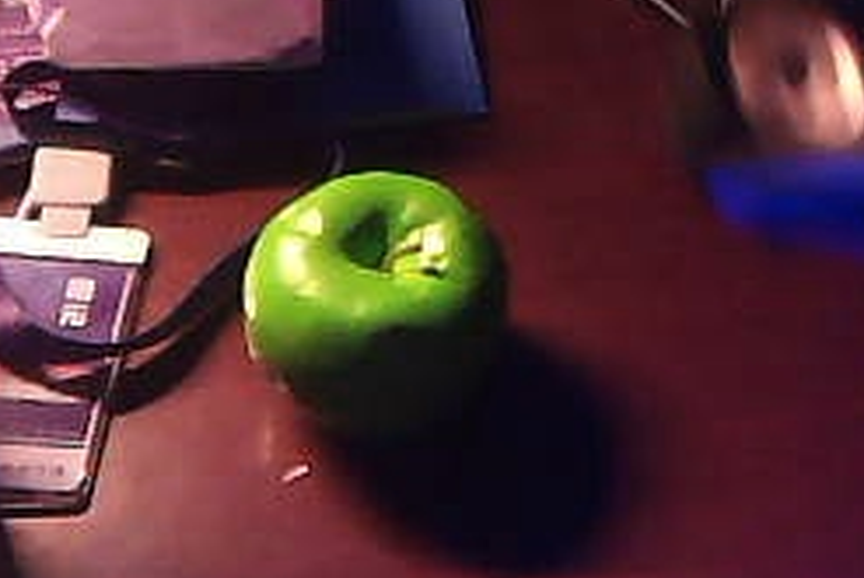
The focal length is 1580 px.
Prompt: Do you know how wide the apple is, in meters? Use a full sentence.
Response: The apple has a width of 0.076 m.

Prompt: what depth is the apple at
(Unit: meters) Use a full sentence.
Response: The apple lies at roughly 0.470 m from the camera.

